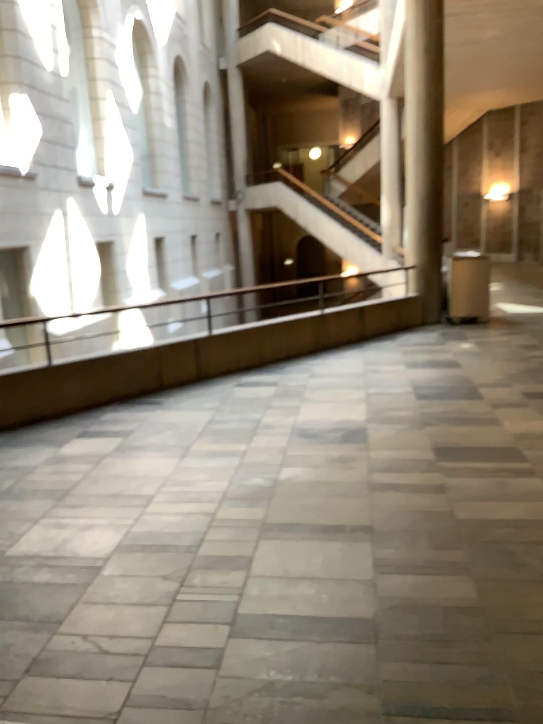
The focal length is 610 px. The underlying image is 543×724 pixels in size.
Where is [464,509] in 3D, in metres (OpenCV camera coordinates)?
(1.09, 0.87, 3.43)

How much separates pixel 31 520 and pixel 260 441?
177cm

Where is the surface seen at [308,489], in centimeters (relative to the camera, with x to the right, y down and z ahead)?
(24, 85, 381)

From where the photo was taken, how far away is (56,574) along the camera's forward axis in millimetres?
2994

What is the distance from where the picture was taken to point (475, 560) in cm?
292

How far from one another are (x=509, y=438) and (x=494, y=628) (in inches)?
90.0

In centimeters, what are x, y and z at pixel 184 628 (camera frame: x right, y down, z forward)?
(-36, 115, 255)

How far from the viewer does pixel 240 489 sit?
3.86m

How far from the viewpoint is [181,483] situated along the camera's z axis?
3.99 m

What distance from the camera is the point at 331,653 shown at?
7.71ft

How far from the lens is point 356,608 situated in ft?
8.58

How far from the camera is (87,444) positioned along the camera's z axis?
4805 mm

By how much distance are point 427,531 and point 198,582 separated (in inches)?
48.1

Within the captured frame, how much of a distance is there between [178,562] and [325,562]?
2.41 feet

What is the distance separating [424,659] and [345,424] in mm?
2742

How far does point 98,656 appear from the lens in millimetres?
2400

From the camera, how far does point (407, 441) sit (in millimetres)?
4523
